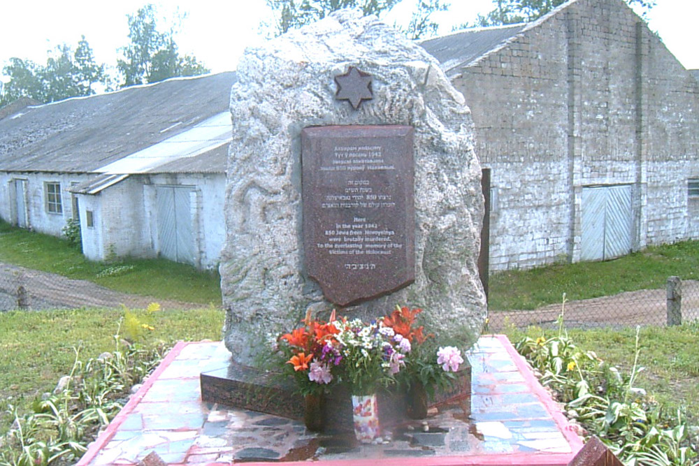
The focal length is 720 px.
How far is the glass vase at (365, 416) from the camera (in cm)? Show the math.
Edge pixels: (364, 395), (368, 443)
Actual size ≈ 29.8 cm
Size in the image = √((368 - 364)² + (443 - 395)²) = 48 px
Depth = focal length × actual size / size in the image = 720 × 29.8 / 48 = 447.0 cm
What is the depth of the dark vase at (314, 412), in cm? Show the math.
Edge pixels: (314, 393), (314, 432)
Actual size ≈ 25.2 cm
Size in the image = 432 - 393 = 39 px
Depth = focal length × actual size / size in the image = 720 × 25.2 / 39 = 465.2 cm
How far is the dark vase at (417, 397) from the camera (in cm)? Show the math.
Edge pixels: (415, 380), (418, 419)
Actual size ≈ 26.4 cm
Size in the image = √((418 - 415)² + (419 - 380)²) = 39 px
Depth = focal length × actual size / size in the image = 720 × 26.4 / 39 = 487.4 cm
